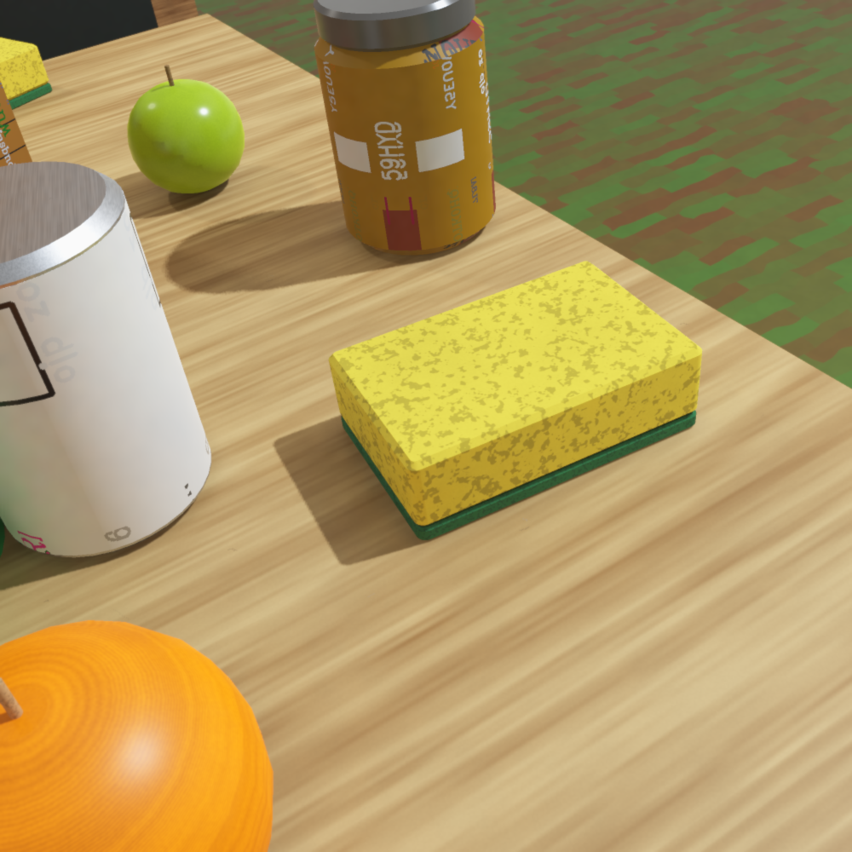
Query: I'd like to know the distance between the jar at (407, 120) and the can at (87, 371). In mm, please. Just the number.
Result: 188
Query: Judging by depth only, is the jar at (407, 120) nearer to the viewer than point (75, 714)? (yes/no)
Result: no
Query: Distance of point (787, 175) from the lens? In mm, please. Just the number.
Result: 2317
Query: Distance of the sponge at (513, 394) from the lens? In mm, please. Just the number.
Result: 311
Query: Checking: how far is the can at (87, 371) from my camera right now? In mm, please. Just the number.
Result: 279
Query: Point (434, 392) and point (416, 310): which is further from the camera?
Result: point (416, 310)
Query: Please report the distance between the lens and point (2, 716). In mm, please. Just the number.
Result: 187
